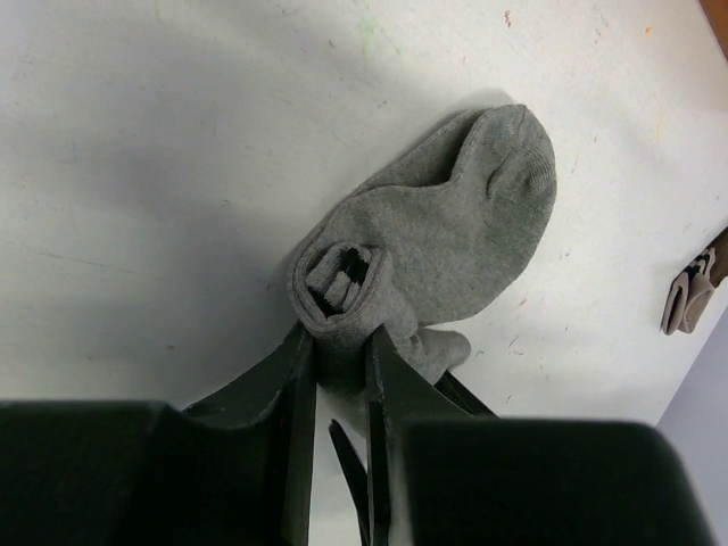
Along the viewing direction, how far away is point (431, 17) in cm? Roughly is fine. Say it as you would aloud.
Answer:
fifteen centimetres
If I'm looking through this camera, how far away is point (198, 199) in cm? Roughly is fine. Say it as you would aloud.
Answer:
thirteen centimetres
Estimate the distance between the camera and point (19, 108). (in cm) Roughly is fine. Say it as you would aloud.
Answer:
ten centimetres
Which has the larger distance to the camera, point (371, 139) or point (91, 253)?
Answer:
point (371, 139)
